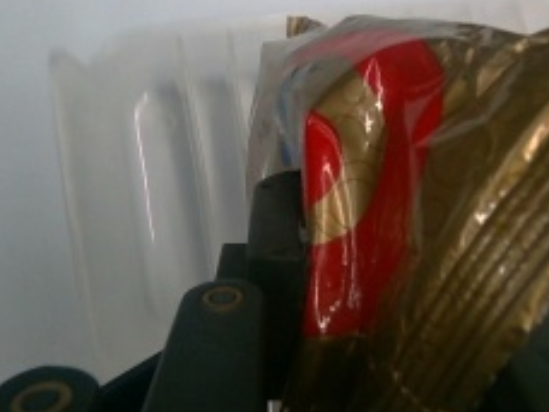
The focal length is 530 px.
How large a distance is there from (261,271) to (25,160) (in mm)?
220

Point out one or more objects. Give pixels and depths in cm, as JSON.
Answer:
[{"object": "crinkled gold foil packet", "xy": [453, 246], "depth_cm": 6.0}]

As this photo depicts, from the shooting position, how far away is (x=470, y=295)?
0.197 ft

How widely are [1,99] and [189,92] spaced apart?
93 millimetres

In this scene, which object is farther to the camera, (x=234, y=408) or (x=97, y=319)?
(x=97, y=319)

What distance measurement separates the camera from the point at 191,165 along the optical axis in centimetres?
27.1

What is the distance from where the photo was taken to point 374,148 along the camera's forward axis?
76 millimetres

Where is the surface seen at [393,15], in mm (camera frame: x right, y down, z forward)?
(68, -108, 292)

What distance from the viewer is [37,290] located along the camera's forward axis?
259 mm

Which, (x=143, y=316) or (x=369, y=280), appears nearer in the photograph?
(x=369, y=280)

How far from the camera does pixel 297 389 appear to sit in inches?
3.04

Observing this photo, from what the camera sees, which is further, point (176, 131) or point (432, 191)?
point (176, 131)

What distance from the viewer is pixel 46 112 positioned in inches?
10.45

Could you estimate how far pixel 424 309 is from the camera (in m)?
0.063

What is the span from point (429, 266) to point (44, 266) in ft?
0.781

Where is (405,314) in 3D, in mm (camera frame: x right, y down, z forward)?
(16, 13, 65)

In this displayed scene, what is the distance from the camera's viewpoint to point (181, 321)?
7.2cm

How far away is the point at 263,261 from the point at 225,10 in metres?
0.231
